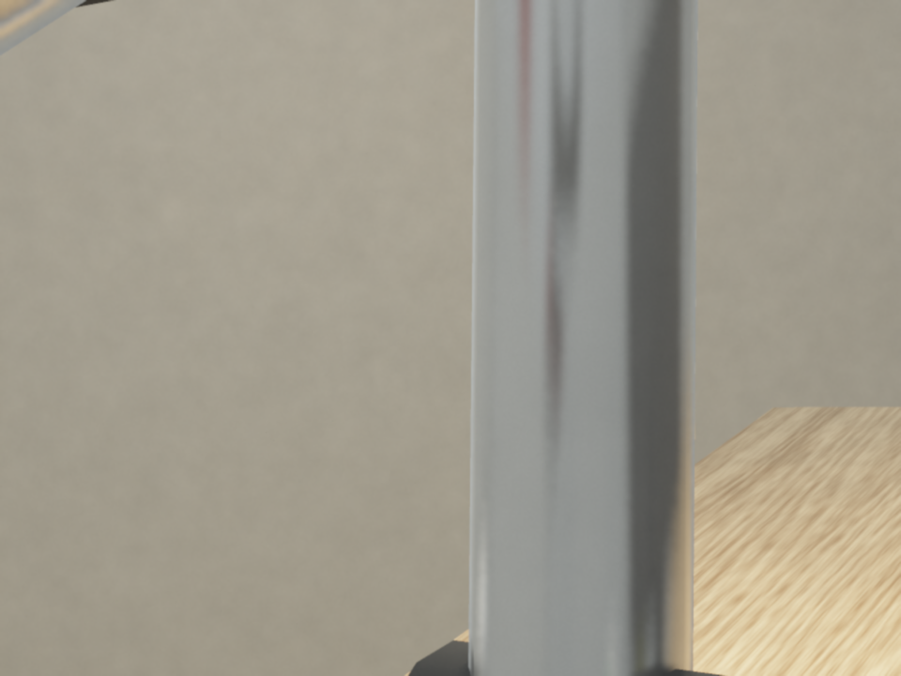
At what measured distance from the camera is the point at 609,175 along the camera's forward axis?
0.503 metres

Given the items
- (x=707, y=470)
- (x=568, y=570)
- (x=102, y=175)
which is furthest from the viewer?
(x=102, y=175)

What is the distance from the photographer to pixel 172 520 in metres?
2.664

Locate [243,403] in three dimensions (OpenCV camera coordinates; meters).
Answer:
(-0.323, 0.102, 2.651)

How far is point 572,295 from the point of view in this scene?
1.649 ft

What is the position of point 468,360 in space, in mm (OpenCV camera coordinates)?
(29, 35, 2693)

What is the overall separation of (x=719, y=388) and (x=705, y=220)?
0.276m

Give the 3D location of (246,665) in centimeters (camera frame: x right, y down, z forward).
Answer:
(-32.7, 52.3, 271.8)

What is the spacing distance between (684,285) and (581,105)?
6.4 centimetres

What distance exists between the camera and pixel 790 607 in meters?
1.152

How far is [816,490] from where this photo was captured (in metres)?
1.408

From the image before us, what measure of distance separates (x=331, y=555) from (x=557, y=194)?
2.251 metres

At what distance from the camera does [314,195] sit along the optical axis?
2.617m

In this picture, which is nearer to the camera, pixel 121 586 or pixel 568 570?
pixel 568 570

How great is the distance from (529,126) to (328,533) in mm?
2238

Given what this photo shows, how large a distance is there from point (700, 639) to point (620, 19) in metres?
0.689

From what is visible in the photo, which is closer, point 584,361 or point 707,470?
point 584,361

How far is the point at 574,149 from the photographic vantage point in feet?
1.652

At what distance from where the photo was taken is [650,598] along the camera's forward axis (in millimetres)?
505

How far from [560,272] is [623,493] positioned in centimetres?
6.8

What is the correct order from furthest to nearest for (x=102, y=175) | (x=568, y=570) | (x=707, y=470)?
(x=102, y=175) > (x=707, y=470) > (x=568, y=570)

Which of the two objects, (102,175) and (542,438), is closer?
(542,438)

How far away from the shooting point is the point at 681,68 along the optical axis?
517 mm
